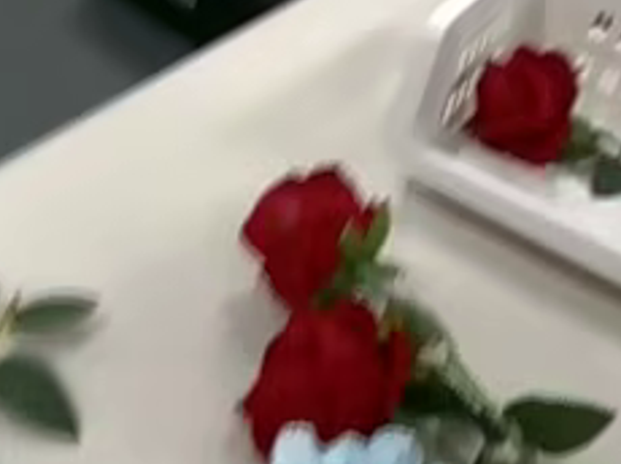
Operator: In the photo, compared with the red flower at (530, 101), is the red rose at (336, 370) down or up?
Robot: down
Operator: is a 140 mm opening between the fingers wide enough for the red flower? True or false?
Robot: true
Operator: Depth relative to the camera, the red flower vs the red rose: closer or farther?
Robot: farther
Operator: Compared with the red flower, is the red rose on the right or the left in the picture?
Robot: left
